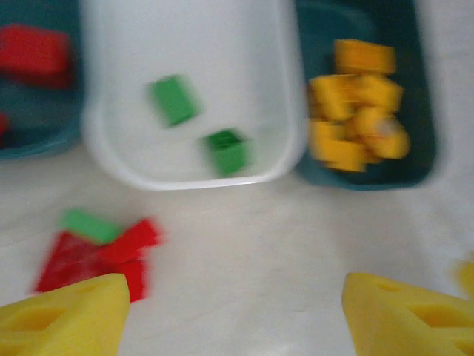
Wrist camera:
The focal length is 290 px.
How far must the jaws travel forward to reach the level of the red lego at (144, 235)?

approximately 11.7 centimetres

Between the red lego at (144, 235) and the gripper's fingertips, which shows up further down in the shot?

the gripper's fingertips

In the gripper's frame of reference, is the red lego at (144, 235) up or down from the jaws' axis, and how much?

down: 6.7 centimetres

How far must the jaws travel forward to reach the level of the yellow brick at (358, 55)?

approximately 29.0 centimetres

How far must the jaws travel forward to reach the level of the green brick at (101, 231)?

approximately 11.1 centimetres

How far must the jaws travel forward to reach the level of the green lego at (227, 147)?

approximately 17.8 centimetres

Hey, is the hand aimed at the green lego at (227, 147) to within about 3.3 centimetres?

yes

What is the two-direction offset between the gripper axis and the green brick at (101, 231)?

left: 10.0 centimetres and down: 5.9 centimetres

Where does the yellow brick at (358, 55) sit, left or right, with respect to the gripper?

right

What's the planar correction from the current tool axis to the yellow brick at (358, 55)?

right: 14.3 centimetres and up: 5.4 centimetres

